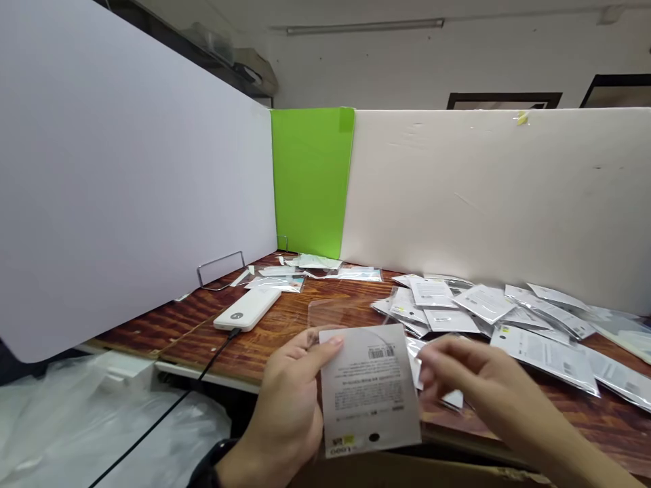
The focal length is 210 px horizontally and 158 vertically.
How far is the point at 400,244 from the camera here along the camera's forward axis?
2.116 feet

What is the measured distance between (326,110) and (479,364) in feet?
2.442

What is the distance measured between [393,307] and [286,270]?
342mm

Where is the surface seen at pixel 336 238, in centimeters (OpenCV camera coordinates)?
(4.3, -2.3, 73.6)

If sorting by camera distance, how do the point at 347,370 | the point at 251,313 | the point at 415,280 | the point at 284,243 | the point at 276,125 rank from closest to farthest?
the point at 347,370
the point at 251,313
the point at 415,280
the point at 276,125
the point at 284,243

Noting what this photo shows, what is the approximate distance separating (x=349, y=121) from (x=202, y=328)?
2.345ft

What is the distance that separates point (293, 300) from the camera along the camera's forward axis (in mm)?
513

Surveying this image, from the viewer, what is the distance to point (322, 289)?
57.3 centimetres

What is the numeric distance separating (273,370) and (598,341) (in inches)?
25.20

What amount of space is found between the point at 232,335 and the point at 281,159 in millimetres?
643

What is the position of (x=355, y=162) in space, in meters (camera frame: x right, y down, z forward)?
(0.090, -0.311, 0.610)

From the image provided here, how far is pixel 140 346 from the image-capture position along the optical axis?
38.2 cm

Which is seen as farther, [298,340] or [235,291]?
[235,291]

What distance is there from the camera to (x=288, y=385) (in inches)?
6.45

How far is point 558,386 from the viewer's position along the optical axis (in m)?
0.281

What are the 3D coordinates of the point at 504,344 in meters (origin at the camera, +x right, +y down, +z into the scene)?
(0.310, 0.232, 0.336)

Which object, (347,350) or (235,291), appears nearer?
(347,350)

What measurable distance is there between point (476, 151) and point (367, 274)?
0.528 meters

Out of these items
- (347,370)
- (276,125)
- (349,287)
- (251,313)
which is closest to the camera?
(347,370)

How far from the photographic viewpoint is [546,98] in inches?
52.37

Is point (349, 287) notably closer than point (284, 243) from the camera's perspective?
Yes

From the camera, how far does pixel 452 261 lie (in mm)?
602

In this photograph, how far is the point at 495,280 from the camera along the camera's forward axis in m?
0.574
